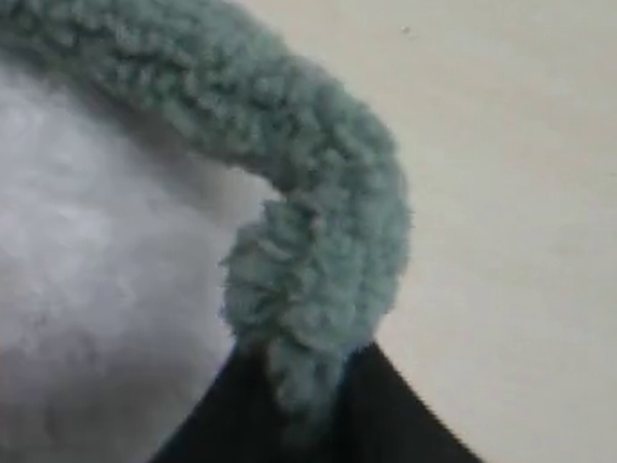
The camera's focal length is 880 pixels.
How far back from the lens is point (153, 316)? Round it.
approximately 14cm

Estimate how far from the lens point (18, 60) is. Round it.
approximately 13cm

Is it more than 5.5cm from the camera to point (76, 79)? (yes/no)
yes

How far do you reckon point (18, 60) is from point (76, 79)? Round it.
approximately 1cm

